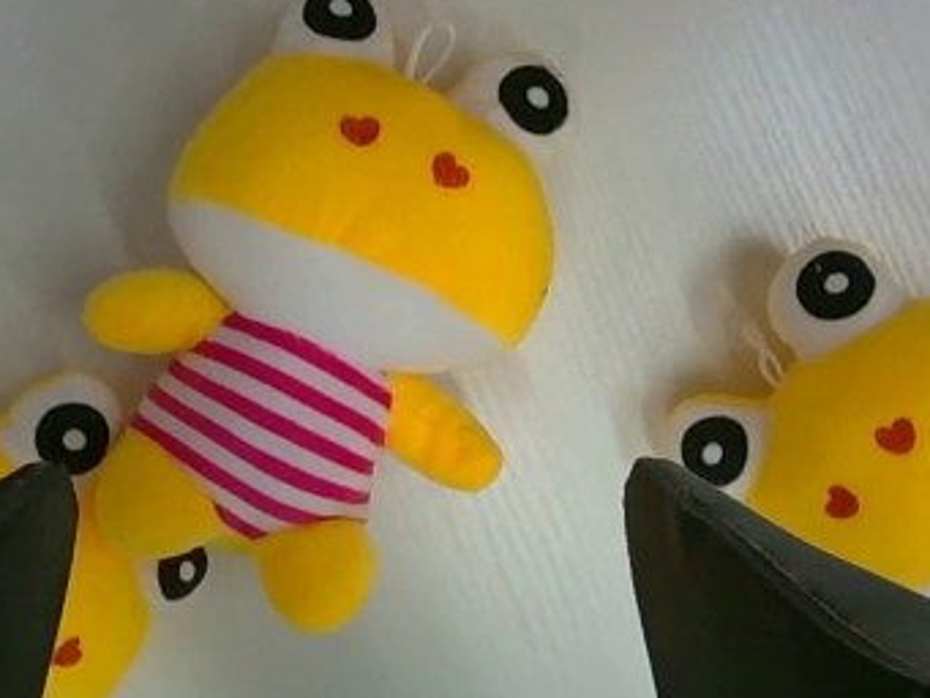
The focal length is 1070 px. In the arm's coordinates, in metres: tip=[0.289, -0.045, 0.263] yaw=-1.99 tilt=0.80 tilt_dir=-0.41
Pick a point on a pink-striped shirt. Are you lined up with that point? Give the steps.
Pink-striped shirt: pixel (279, 421)
Spot straight below the gripper: (363, 370)
Offset right in the image ≈ -0.026 m
Offset up in the image ≈ -0.015 m
Image right, in the arm's axes = (cos(yaw), sin(yaw)) = (cos(-1.99), sin(-1.99)) = (-0.407, -0.913)
Image up, in the arm's axes = (-sin(yaw), cos(yaw)) = (0.913, -0.407)
Move = offset right × image right + offset up × image up = -0.026 × (-0.407, -0.913) + (-0.015) × (0.913, -0.407) = (-0.003, 0.030) m
Goal = tip + move = (0.289, -0.045) + (-0.003, 0.030) = (0.286, -0.015) m
Distance to move = √((-0.003)² + 0.030²) = 0.030 m
Lined up (within 0.02 m)? 0.030 ≥ 0.02, so no
